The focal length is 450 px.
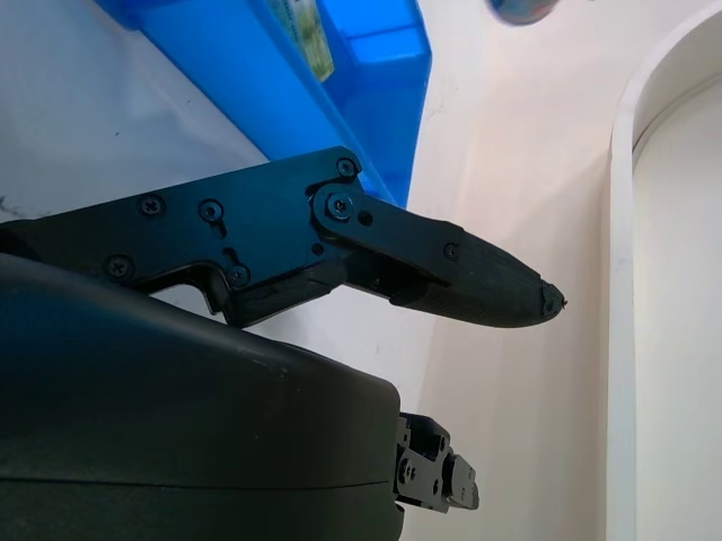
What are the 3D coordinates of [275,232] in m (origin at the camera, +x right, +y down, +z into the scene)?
(-0.018, -0.007, 0.084)

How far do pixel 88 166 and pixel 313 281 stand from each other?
15.2cm

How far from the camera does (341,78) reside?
36.0cm

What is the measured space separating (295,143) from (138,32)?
0.093 metres

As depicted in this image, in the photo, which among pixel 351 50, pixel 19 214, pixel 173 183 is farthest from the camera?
pixel 351 50

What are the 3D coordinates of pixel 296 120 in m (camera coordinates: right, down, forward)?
(-0.040, -0.082, 0.240)

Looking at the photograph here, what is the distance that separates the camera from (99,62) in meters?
0.187

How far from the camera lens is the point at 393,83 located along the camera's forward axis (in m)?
0.361

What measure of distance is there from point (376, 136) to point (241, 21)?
0.570ft

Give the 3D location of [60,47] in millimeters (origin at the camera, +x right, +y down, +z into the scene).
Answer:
(-122, -88, 173)

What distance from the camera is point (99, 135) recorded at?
0.188 metres

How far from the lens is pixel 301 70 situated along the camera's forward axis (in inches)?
7.89

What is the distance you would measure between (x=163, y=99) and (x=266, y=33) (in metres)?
0.068

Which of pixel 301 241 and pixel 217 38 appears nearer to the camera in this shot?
pixel 301 241

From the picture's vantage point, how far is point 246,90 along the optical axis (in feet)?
0.738

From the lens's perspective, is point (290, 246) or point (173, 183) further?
point (173, 183)

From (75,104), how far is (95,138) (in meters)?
0.014

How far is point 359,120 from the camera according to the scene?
358 millimetres

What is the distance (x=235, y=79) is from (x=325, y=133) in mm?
53

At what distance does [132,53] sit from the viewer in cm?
19.9

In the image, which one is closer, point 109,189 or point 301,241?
point 301,241

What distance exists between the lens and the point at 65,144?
0.176 meters

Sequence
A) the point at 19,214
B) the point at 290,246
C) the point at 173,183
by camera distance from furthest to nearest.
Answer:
the point at 173,183
the point at 19,214
the point at 290,246
